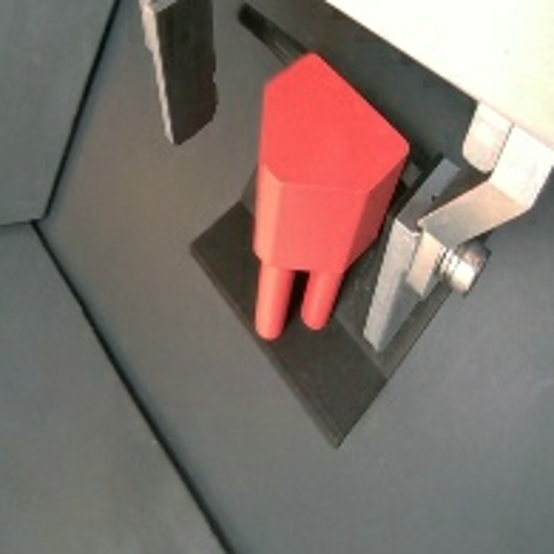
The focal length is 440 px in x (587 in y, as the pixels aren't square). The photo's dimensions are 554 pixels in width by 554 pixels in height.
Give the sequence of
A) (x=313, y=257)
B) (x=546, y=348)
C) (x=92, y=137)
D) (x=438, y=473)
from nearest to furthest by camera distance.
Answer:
(x=313, y=257) → (x=546, y=348) → (x=438, y=473) → (x=92, y=137)

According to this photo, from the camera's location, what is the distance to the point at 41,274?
14.53 inches

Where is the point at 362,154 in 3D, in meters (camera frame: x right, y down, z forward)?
(0.031, -0.033, 0.162)

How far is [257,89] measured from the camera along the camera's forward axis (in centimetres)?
27.3

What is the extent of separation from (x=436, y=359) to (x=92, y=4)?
29.3cm

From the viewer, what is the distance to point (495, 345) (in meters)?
0.220

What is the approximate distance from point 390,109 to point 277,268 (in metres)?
0.095

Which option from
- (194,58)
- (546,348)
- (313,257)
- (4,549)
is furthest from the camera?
(4,549)

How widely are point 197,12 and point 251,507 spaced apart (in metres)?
0.238

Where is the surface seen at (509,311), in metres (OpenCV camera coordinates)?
(0.111, 0.012, 0.216)

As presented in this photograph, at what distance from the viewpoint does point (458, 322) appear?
0.745ft

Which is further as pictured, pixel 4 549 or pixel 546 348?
pixel 4 549

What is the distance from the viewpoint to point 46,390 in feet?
1.088

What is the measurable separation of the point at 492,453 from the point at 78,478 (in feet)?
0.883

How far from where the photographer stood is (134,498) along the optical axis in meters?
0.307

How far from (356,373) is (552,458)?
95mm

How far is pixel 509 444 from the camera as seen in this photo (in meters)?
0.219

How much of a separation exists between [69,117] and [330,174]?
0.894ft

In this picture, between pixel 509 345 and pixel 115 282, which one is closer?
pixel 509 345

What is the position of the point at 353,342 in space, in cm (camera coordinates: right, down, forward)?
(4.2, 2.7, 24.6)

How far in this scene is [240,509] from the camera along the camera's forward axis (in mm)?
301

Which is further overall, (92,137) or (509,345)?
(92,137)

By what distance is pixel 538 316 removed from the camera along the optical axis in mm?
210
